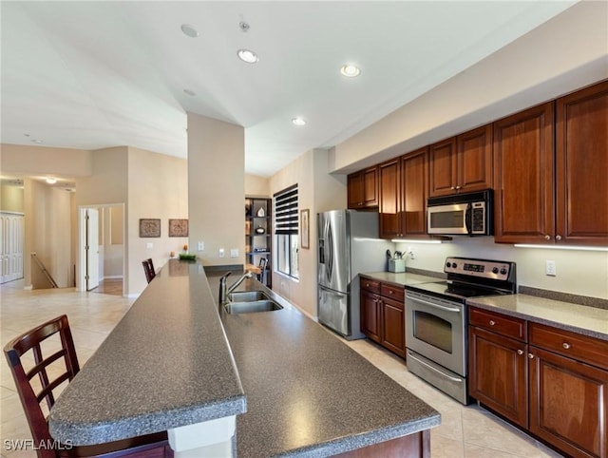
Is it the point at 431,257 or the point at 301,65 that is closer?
the point at 301,65

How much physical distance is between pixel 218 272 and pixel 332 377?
2975 millimetres

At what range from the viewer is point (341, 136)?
4.12 m

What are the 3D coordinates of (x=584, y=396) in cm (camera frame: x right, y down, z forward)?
(161, 96, 176)

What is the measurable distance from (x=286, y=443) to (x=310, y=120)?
3344 mm

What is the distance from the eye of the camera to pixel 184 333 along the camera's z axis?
1.05m

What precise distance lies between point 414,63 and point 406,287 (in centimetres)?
202

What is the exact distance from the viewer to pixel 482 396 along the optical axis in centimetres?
238

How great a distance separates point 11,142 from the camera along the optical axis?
6.12m

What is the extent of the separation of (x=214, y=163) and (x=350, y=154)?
1.82 m

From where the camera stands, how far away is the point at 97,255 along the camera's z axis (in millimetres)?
7805

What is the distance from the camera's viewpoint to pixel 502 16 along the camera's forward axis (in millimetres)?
1848

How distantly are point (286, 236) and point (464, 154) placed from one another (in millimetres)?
4463

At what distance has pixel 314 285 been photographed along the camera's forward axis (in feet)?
15.7

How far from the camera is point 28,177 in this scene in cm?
703

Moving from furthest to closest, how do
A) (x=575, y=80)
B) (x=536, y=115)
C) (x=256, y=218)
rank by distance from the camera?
(x=256, y=218), (x=536, y=115), (x=575, y=80)

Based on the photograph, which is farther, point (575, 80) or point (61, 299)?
point (61, 299)

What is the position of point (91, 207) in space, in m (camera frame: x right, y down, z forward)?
(-4.85, -0.49, 6.98)

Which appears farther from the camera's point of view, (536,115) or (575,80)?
(536,115)

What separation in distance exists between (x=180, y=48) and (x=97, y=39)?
2.85 ft

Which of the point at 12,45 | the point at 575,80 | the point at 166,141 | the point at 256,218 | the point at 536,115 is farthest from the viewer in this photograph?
the point at 256,218

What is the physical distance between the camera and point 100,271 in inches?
347

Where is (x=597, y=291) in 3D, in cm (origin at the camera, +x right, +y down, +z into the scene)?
(204, 43, 212)
